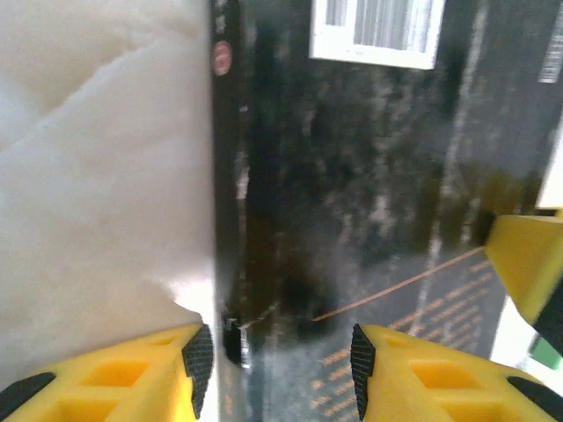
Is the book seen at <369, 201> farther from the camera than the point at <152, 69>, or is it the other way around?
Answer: book seen at <369, 201>
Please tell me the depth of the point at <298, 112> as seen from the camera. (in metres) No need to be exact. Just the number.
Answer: 0.07
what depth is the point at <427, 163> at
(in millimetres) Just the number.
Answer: 101
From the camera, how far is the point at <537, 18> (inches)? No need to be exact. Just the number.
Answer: 4
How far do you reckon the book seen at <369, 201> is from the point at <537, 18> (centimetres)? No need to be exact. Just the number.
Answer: 9
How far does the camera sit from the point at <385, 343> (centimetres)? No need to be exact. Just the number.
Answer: 8
